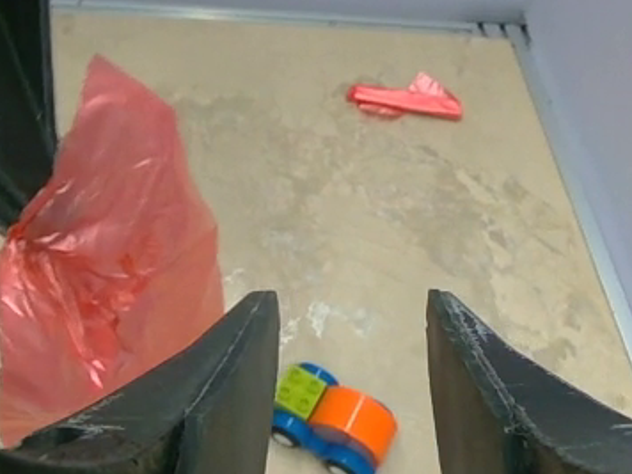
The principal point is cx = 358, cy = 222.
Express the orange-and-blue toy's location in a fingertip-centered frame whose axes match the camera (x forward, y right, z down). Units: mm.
(356, -25, 123)
